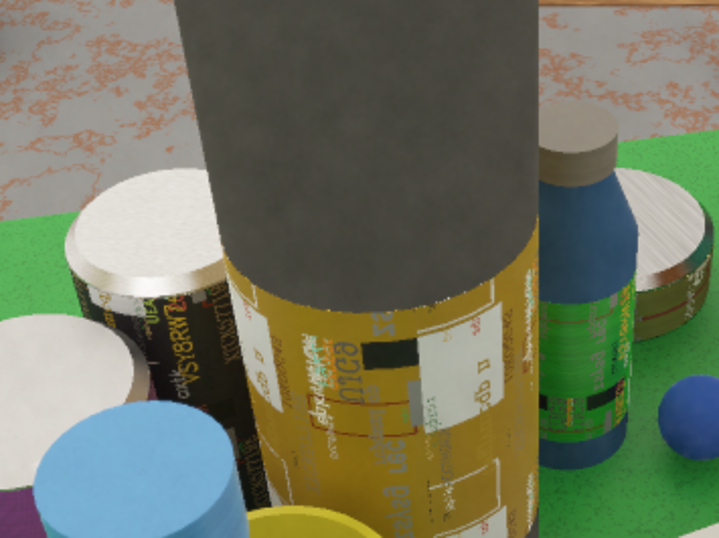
Q1. Would you say the spot at pixel (586, 417) is behind the spot at pixel (278, 318), depth-wise, from the camera's view?
Options: No | Yes
A1. Yes

Q2. Please give distance of the spot at pixel (302, 450) from the spot at pixel (82, 334).
Options: 8.1 cm | 15.4 cm | 29.3 cm | 55.6 cm
A2. 8.1 cm

Q3. Farther one, the spot at pixel (33, 114) or the spot at pixel (458, 174)?
Options: the spot at pixel (458, 174) | the spot at pixel (33, 114)
A3. the spot at pixel (33, 114)

Q4. i need the depth for the spot at pixel (302, 450)
Options: 39.4 cm | 26.5 cm
A4. 39.4 cm

